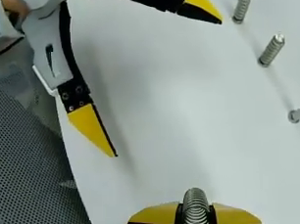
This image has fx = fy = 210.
what depth is the loose spring @ x=194, y=207 at
Roughly is fine. 4 in
what depth is point x=107, y=140 at
Roughly is fine. 6 in
what depth is point x=122, y=209 at
Roughly is fine. 9 in
what depth is point x=147, y=186 at
Roughly is fine. 9 in
what depth is point x=237, y=160 at
Roughly is fine. 8 in
what depth is point x=37, y=117 at
Roughly is fine. 11 in
